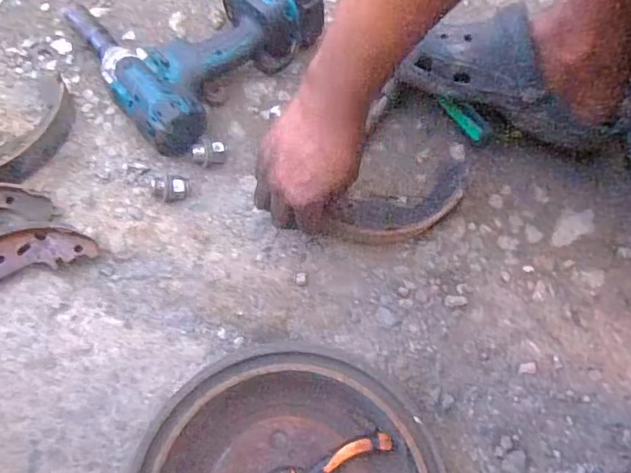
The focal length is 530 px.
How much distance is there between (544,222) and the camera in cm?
55.2

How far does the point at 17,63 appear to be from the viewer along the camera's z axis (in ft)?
1.910

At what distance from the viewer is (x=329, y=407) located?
0.460 meters

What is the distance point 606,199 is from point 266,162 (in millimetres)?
359

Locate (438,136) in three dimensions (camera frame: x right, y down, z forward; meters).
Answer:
(0.131, -0.107, 0.579)

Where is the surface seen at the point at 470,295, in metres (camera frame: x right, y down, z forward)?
(0.149, 0.057, 0.522)

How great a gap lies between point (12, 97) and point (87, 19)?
0.118 metres

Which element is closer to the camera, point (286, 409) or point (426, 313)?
point (286, 409)

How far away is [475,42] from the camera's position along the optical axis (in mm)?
513

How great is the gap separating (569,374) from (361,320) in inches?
7.68

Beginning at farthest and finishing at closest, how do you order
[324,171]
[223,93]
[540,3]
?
[540,3] > [223,93] > [324,171]

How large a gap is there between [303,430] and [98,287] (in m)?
0.233

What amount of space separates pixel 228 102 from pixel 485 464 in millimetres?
433

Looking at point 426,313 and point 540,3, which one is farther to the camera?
point 540,3

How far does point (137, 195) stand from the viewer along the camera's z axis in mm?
535

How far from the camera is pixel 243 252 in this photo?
52.5 cm

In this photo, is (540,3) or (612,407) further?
(540,3)

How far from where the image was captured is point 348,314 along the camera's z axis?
0.510 metres

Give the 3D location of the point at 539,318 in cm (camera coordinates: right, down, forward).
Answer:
(21.2, 7.8, 51.7)

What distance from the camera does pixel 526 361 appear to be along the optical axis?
1.654ft

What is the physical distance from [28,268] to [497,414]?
44.9 centimetres

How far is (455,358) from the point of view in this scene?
0.501 metres

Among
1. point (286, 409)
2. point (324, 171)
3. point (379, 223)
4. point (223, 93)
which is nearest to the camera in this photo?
point (324, 171)
